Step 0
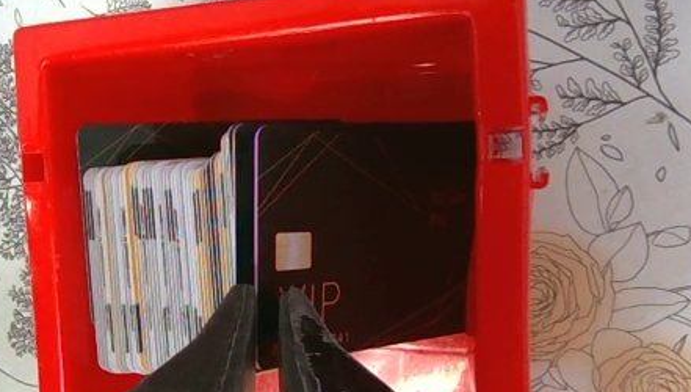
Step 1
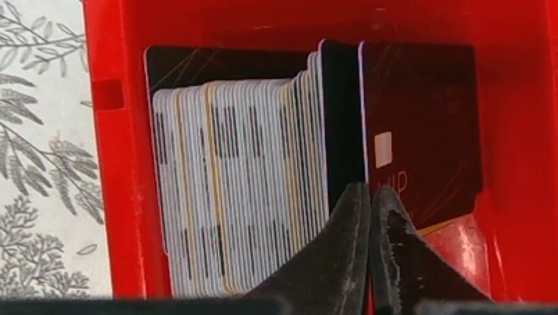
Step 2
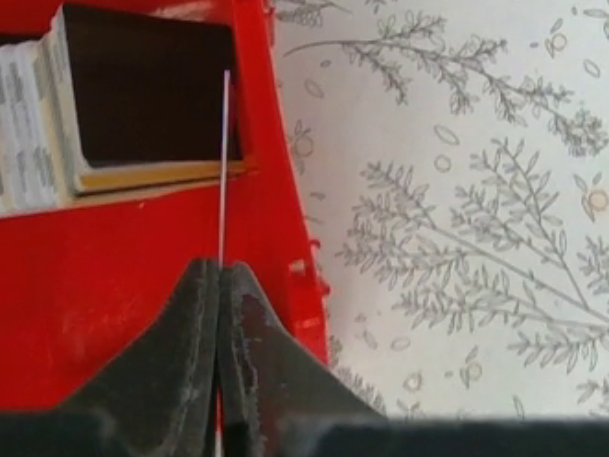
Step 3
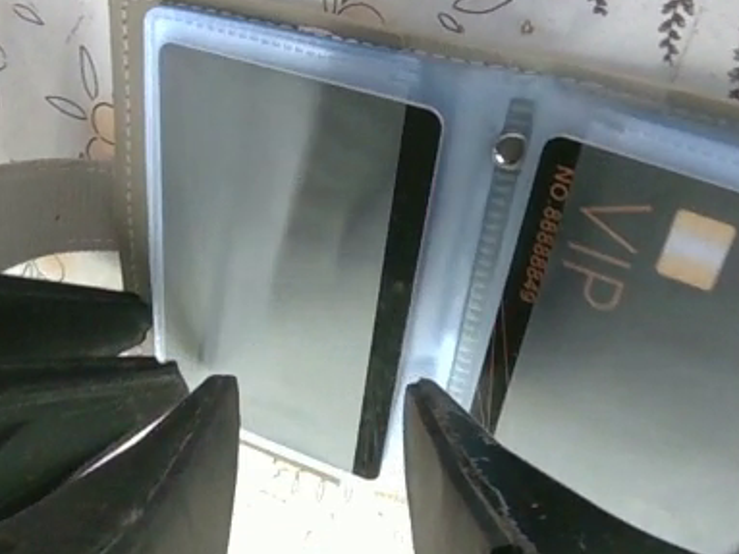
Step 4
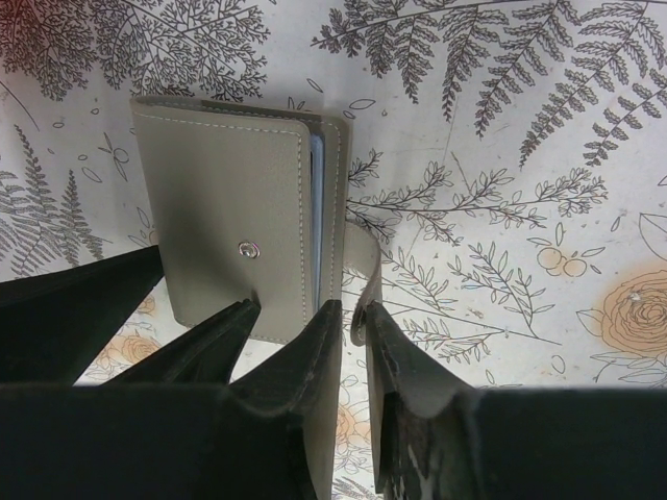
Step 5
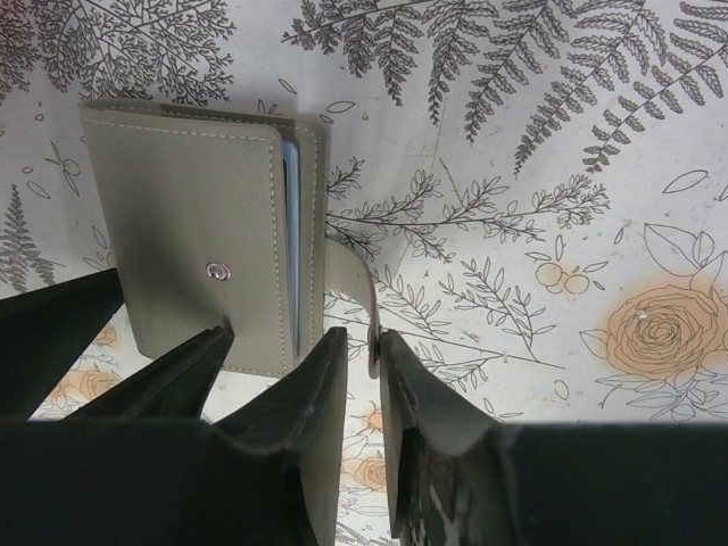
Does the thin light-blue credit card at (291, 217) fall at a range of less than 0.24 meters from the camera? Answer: yes
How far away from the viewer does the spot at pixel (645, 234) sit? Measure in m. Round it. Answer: 0.16
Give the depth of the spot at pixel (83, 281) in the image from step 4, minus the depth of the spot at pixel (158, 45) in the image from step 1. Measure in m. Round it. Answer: 0.03
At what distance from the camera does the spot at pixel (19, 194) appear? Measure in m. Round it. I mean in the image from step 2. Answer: 0.25
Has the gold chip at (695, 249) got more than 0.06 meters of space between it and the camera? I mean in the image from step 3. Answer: yes
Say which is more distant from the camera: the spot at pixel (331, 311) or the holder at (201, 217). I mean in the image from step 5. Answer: spot at pixel (331, 311)
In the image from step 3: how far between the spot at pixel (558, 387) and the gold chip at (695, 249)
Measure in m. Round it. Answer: 0.04
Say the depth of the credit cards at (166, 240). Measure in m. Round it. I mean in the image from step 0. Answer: 0.16
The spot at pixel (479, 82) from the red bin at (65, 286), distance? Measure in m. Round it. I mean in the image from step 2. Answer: 0.18
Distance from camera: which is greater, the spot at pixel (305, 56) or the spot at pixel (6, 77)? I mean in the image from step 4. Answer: spot at pixel (6, 77)
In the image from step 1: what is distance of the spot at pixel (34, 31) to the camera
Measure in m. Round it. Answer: 0.23
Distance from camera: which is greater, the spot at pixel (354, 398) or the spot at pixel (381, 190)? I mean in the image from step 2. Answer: spot at pixel (381, 190)
